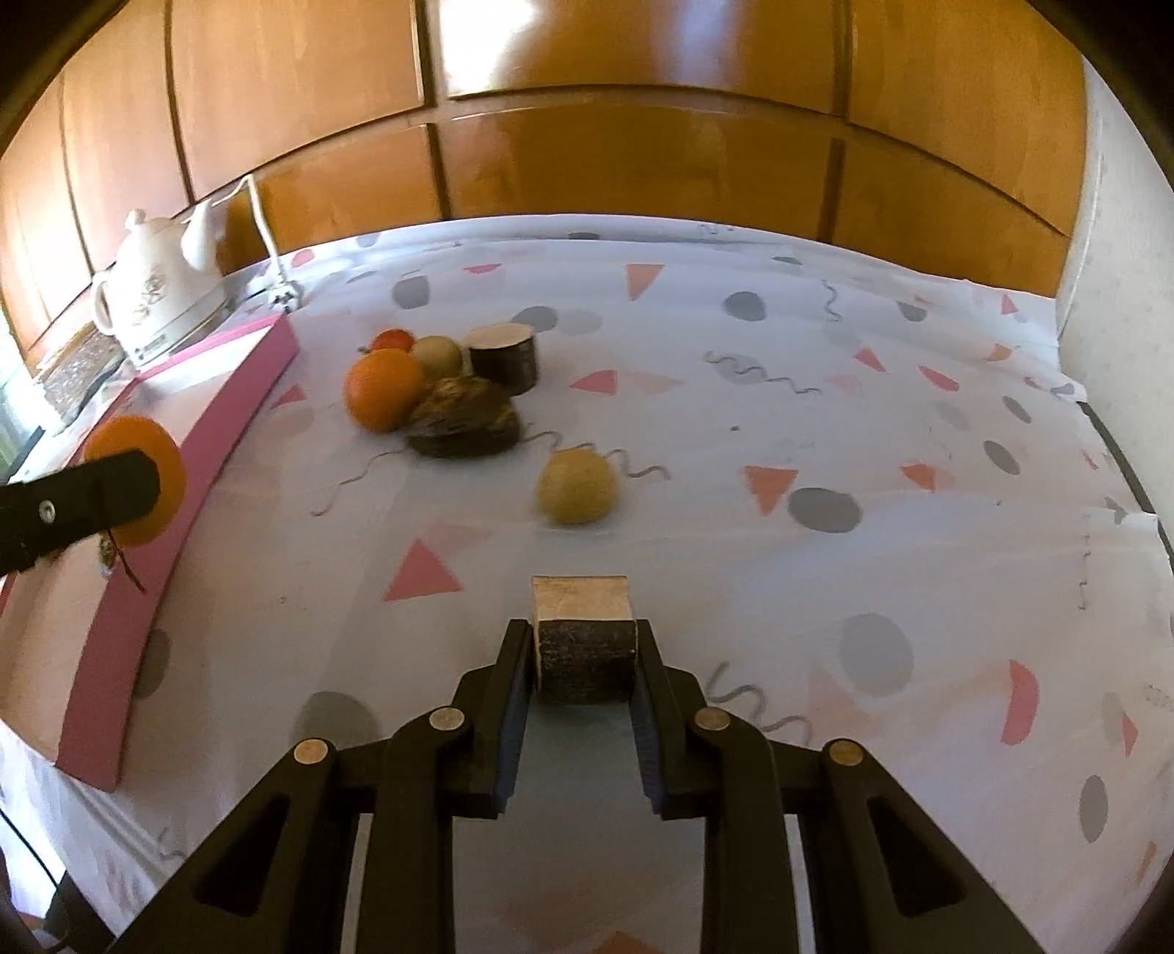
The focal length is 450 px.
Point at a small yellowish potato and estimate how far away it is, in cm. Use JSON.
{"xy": [577, 486], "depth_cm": 14.4}
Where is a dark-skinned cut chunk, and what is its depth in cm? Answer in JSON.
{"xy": [582, 637], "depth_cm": 10.1}
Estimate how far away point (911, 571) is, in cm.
13.6
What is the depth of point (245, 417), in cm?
20.2
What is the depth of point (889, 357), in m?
0.238
